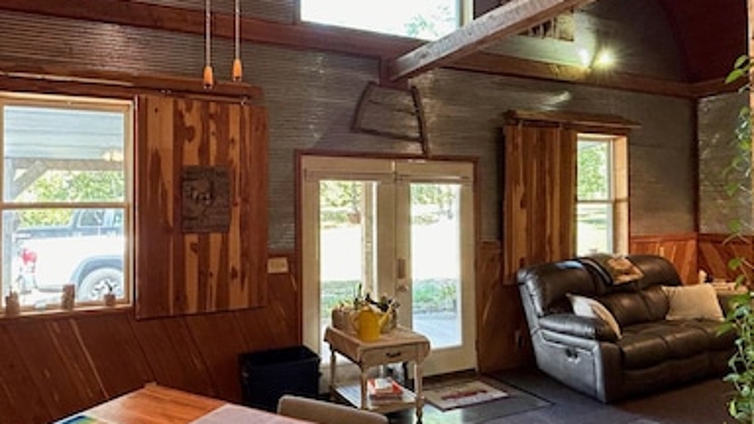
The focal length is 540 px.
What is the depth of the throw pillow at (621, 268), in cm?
494.9
